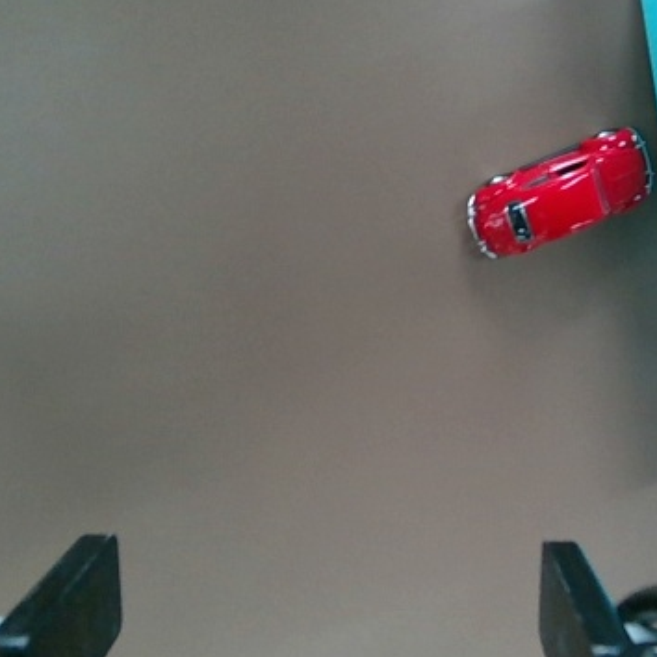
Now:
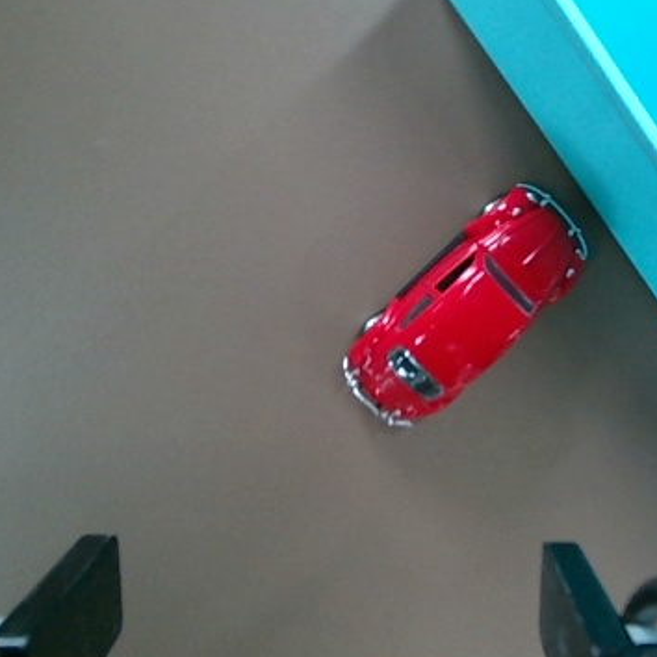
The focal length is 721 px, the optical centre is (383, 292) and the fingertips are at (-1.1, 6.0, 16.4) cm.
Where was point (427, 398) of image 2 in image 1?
[517, 241]
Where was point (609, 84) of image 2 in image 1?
out of view
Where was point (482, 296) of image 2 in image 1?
[581, 190]
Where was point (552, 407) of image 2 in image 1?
[582, 282]
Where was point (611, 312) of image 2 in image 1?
[645, 236]
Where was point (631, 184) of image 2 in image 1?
out of view
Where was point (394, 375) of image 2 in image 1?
[504, 218]
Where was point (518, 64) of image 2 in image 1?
out of view
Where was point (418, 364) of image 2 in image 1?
[525, 216]
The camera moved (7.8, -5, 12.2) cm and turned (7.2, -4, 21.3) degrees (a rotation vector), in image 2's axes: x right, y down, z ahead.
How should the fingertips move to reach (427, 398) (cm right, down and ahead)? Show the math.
Same point in image 1: (517, 241)
Lens distortion: small
Without the rotation = (517, 241) rotated by (-7.2, 4, -21.3) degrees = (556, 275)
Shift in x = 556 - 427 = 129 px
Pixels from centre = 556 - 383 = 173 px
Depth = (focal length × move right - pixels from centre × move ahead) / shift = (721 × 7.8 - 173 × 12.2) / 129 = (5623.8 - 2110.6) / 129 = 3513.2 / 129 = 27.2 cm
Right of the camera = (x - centre x) × depth / focal length = (427 - 383) × 27.2 / 721 = 1.7 cm
Down from the camera = (y - centre y) × depth / focal length = (398 - 292) × 27.2 / 721 = 4.0 cm
Offset = (right, down, depth) - fingertips = (1.7, 4.0, 27.2) - (-1.1, 6.0, 16.4) = (2.8, -2.0, 10.8) cm
Between the fingers? no
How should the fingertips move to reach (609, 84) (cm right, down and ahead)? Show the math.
Same point in image 1: out of view, so can't triangulate
Estimated depth ≈ 20.5 cm
Right of the camera = (x - centre x) × depth / focal length = (609 - 383) × 20.5 / 721 = 6.4 cm
Down from the camera = (y - centre y) × depth / focal length = (84 - 292) × 20.5 / 721 = -5.9 cm
Offset = (right, down, depth) - fingertips = (6.4, -5.9, 20.5) - (-1.1, 6.0, 16.4) = (7.5, -11.9, 4.1) cm
Between the fingers? no
